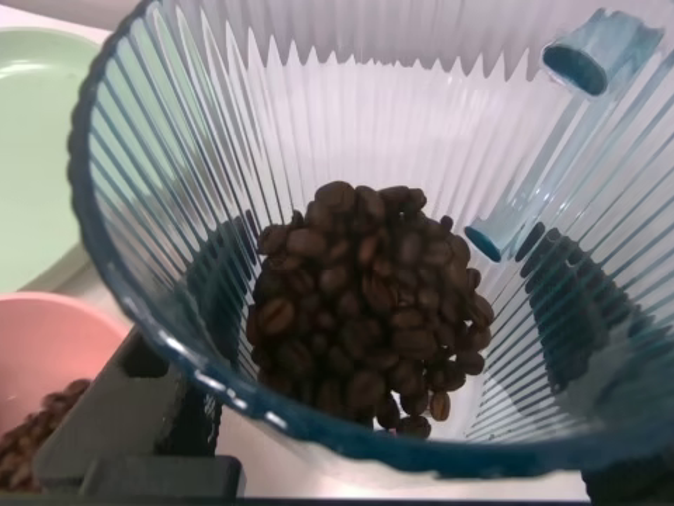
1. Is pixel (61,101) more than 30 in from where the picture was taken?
no
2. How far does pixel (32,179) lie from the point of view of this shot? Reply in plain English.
Relative to the camera, pixel (32,179) sits at a depth of 12 in.
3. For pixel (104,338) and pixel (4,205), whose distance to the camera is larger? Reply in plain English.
Comparing pixel (4,205) and pixel (104,338), the more distant object is pixel (4,205).
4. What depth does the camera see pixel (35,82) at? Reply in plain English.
By my estimate, pixel (35,82) is 13 in from the camera.
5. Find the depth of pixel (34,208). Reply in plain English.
The distance from the camera to pixel (34,208) is 11 in.
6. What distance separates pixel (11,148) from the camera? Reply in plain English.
Relative to the camera, pixel (11,148) sits at a depth of 12 in.
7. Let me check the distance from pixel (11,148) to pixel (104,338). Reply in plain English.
The actual distance between pixel (11,148) and pixel (104,338) is close to 7 in.
